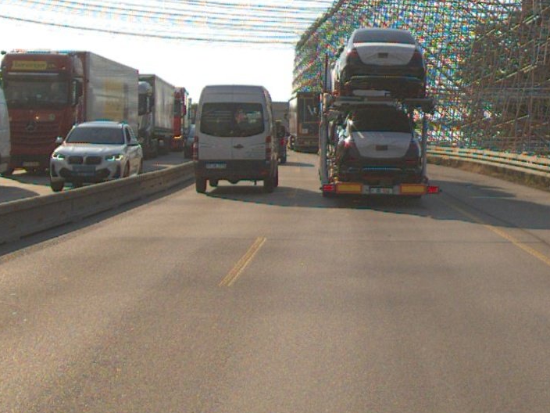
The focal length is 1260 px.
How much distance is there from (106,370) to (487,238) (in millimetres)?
10989

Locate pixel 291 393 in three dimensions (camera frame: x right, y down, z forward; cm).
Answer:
(10, 105, 759)

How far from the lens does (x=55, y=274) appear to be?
13735 millimetres

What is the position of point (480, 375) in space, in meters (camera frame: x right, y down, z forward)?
(1.33, 1.04, 8.18)

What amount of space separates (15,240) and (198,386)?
10.4 m

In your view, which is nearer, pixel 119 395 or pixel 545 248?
pixel 119 395

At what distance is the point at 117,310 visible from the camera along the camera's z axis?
1099 cm

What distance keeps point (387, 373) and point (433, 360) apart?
2.38 ft

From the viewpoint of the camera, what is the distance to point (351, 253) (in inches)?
640

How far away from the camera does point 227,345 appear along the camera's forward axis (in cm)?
918

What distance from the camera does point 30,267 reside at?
14574 mm

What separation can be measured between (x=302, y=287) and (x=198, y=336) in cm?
323

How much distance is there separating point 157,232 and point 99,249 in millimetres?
2828

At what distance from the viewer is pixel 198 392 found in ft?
24.9

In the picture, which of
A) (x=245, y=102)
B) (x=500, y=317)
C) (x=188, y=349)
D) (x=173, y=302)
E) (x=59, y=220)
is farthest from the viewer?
(x=245, y=102)

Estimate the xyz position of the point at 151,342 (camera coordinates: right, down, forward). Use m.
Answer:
(-0.87, 0.93, 9.31)

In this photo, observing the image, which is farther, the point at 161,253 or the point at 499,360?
the point at 161,253

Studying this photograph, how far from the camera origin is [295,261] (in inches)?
598

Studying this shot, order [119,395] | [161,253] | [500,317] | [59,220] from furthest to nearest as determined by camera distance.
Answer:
[59,220] > [161,253] > [500,317] > [119,395]

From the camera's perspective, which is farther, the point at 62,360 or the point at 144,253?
the point at 144,253

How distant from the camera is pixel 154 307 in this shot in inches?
443

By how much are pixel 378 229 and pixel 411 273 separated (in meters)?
6.45

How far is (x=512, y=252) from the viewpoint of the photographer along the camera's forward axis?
54.0 feet
